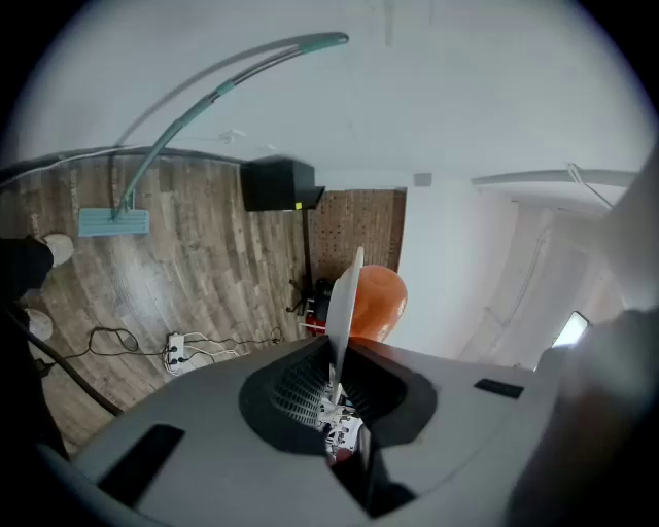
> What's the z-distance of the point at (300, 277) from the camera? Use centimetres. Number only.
234
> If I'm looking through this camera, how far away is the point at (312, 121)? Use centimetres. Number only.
54
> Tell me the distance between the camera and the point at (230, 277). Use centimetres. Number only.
108
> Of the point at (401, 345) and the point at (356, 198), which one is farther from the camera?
point at (401, 345)
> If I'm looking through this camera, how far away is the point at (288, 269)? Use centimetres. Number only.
200
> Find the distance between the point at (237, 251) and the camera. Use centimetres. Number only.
114
